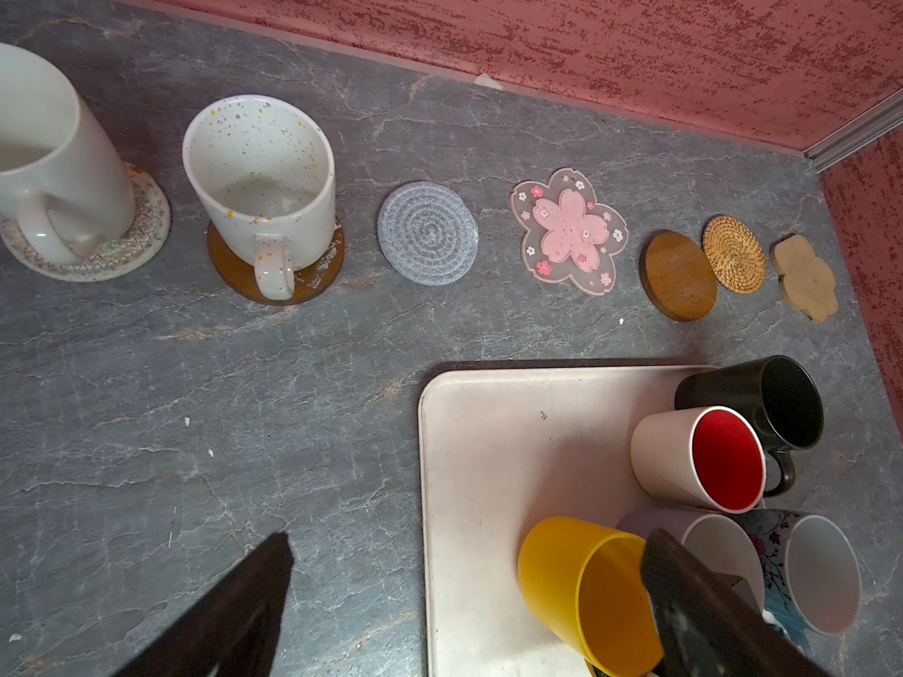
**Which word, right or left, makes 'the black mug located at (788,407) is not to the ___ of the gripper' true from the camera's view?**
left

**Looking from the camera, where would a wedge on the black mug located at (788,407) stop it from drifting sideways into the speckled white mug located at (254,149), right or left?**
left

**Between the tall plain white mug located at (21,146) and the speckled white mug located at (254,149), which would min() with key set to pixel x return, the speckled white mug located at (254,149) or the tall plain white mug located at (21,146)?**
the tall plain white mug

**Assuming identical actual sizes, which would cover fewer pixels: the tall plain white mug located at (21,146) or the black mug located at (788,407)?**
the black mug

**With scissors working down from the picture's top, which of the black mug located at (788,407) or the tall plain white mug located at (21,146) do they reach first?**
the tall plain white mug

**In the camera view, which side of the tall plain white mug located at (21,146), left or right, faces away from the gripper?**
left

